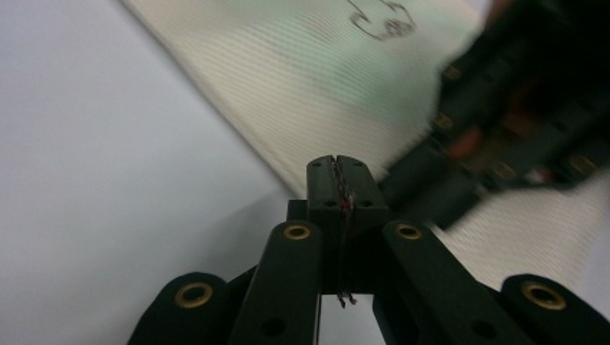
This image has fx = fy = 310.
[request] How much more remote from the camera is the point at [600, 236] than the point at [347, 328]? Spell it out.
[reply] three inches
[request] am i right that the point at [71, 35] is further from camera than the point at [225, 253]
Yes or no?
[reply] yes
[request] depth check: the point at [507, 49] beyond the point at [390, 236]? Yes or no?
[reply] yes
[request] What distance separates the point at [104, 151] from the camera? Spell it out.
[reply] five inches
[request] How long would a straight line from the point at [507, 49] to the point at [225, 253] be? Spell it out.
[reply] five inches
